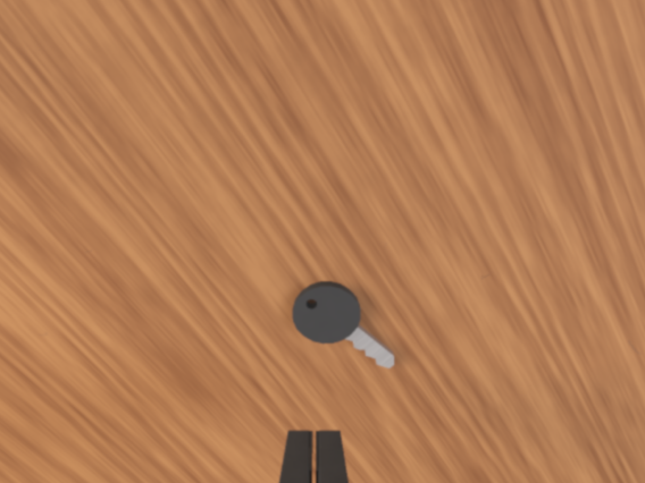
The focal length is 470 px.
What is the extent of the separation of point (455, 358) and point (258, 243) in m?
0.088

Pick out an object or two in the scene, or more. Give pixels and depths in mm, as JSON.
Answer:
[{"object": "key", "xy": [336, 320], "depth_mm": 167}]

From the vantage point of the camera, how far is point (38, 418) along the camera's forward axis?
0.192 meters

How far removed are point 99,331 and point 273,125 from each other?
0.336ft

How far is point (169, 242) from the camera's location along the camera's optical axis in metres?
0.158

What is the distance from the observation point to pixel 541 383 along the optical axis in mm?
184

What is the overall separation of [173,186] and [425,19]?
91 millimetres

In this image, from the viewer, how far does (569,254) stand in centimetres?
16.0

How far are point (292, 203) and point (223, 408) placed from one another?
0.094 metres

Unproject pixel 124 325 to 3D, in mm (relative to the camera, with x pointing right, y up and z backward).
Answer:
(-74, -31, -173)

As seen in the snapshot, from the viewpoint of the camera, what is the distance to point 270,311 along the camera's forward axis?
0.170m

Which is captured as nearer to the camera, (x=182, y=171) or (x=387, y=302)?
(x=182, y=171)

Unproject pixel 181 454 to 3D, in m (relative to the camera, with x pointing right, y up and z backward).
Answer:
(-0.061, -0.092, -0.201)

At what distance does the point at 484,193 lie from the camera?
151 millimetres

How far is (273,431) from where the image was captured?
0.640ft

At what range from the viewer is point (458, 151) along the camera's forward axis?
14.5 centimetres

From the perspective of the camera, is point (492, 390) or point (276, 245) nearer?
point (276, 245)
